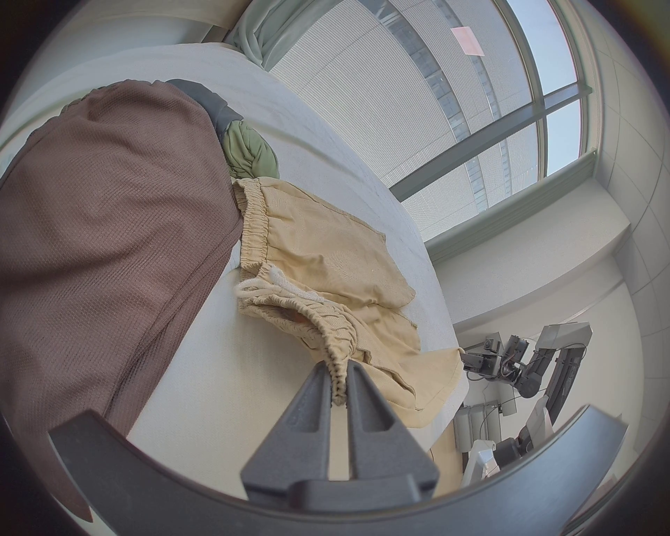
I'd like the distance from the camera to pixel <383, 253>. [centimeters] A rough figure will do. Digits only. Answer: 51
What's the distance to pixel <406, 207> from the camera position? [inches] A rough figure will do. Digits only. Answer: 61
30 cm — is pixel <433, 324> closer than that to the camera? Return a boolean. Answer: False
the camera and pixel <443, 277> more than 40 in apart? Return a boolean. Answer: True
